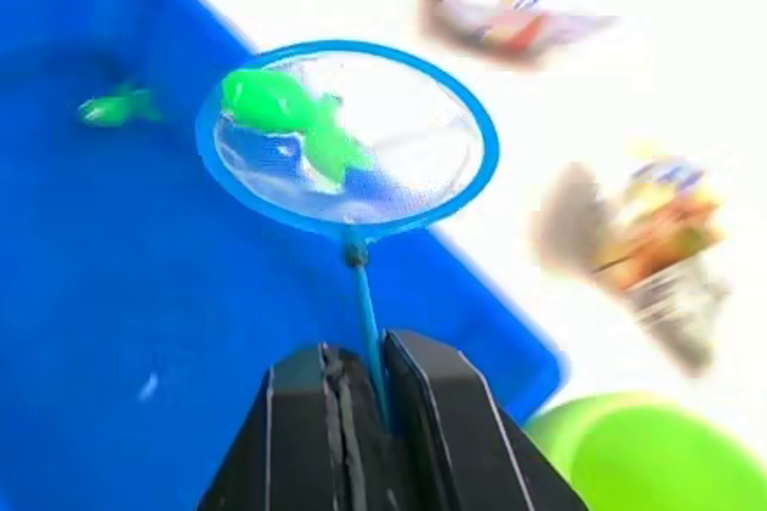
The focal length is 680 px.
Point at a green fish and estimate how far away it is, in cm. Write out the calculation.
Location: (265, 100)
Edge pixels: (228, 75), (372, 163)
Apparent size = √((372 - 228)² + (163 - 75)²) = 169 px
Real size ≈ 4.7 cm
Distance = focal length · real size / apparent size = 680 · 4.7 / 169 = 18.9 cm
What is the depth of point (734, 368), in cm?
38.0
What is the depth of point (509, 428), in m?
0.068
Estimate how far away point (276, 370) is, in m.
0.081
